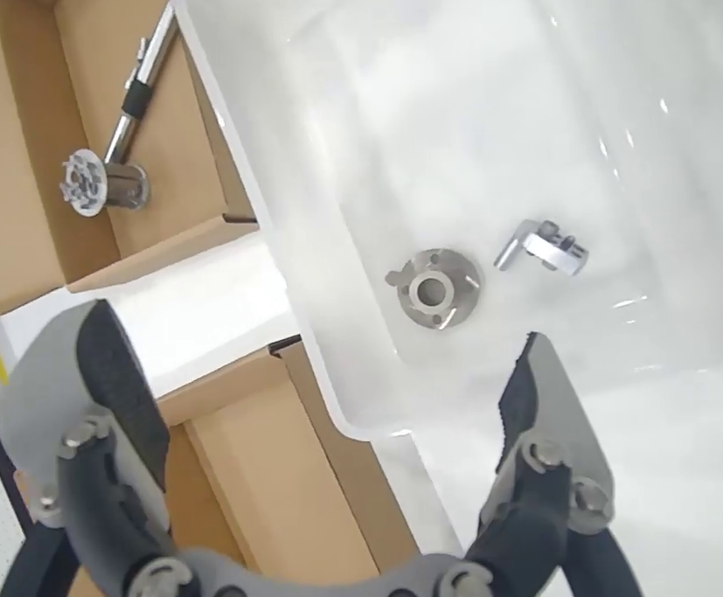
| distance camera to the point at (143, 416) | 9.6 centimetres |
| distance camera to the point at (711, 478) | 26.0 centimetres |
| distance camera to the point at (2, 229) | 34.5 centimetres |
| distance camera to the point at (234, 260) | 35.4 centimetres |
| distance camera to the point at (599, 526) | 8.2 centimetres |
